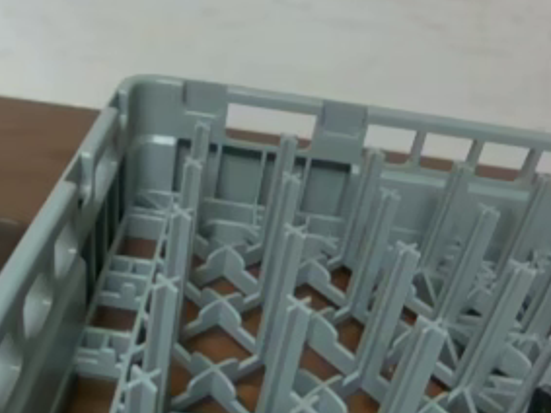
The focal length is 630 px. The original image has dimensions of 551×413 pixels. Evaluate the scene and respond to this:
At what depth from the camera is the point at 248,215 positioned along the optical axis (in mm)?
452

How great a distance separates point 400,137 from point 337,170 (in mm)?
189

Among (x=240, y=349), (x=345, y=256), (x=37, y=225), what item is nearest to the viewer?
(x=37, y=225)

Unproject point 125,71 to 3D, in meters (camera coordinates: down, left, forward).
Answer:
(-0.128, 0.143, 0.586)

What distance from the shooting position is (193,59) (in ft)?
1.914

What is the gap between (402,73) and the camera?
59.7 cm

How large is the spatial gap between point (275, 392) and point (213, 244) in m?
0.164

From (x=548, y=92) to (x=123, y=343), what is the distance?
46.9cm

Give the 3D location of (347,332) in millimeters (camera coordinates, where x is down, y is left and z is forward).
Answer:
(72, -40, 372)

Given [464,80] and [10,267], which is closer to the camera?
[10,267]

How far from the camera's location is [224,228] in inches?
17.10

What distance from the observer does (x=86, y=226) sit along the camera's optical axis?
309 millimetres

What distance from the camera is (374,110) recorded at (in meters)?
0.432

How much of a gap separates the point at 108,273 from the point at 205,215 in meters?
0.105

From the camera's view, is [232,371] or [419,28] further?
[419,28]

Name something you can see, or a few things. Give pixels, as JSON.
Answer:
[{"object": "rack", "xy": [361, 314]}]

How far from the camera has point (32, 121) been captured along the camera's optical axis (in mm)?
558

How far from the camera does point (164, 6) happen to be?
1.833 feet
